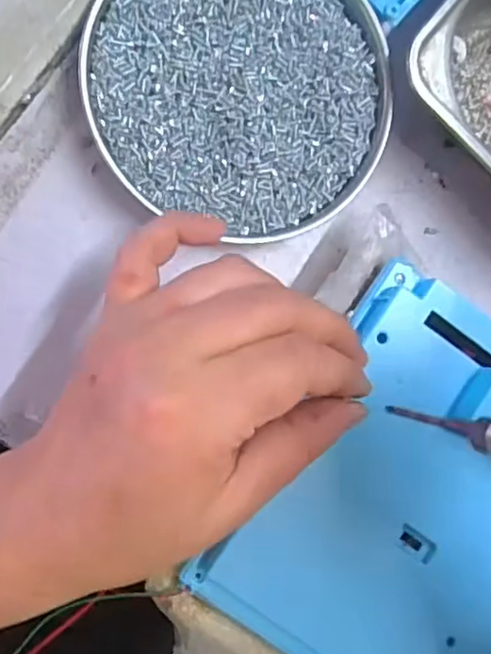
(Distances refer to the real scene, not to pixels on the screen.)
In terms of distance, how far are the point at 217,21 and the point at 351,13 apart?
0.207 feet

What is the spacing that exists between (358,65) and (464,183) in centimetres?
8.4

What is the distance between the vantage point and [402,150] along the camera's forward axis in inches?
12.49

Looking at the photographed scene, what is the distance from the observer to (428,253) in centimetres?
32.3

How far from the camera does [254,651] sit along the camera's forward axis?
0.872 feet

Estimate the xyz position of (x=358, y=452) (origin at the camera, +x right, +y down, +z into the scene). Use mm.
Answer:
(46, 51, 258)

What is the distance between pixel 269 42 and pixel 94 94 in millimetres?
83

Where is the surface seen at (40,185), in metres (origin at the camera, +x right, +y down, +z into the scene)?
(-0.092, -0.063, 0.274)

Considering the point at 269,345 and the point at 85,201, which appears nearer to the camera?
the point at 269,345

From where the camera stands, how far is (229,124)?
11.03 inches

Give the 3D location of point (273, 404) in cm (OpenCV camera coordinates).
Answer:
(0.8, 2.3, 18.6)

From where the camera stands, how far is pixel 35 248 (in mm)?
274

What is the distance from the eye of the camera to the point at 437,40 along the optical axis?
28.1 centimetres

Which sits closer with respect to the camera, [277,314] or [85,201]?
[277,314]

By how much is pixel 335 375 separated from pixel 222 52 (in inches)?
6.32

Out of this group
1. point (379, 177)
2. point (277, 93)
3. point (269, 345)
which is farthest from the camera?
point (379, 177)

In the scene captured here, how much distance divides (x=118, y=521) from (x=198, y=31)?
0.208m

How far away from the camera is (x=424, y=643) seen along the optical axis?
0.256 meters

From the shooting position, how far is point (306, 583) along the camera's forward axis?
0.256 meters

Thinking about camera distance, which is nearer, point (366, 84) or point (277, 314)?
point (277, 314)

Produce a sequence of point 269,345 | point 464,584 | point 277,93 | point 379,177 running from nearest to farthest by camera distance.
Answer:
point 269,345 < point 464,584 < point 277,93 < point 379,177

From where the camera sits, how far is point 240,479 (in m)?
0.201

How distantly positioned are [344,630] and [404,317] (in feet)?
0.426
